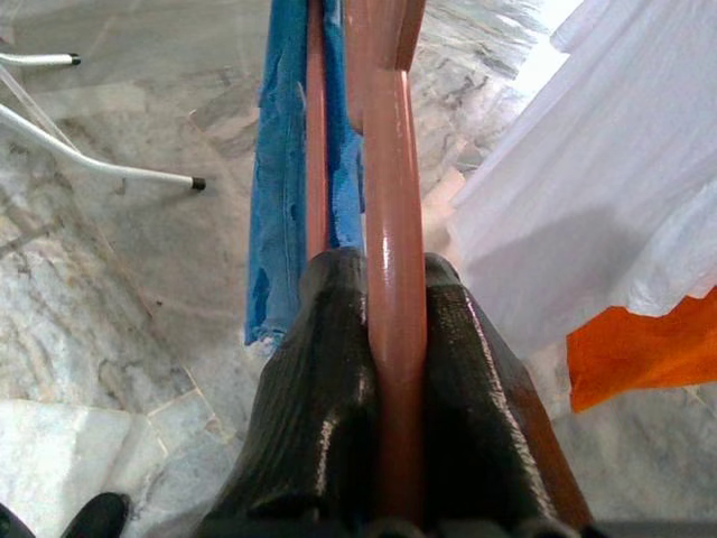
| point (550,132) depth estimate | 755 mm |
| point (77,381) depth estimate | 774 mm |
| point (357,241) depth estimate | 113 mm |
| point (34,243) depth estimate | 900 mm |
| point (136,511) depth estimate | 682 mm |
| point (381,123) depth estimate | 71 mm |
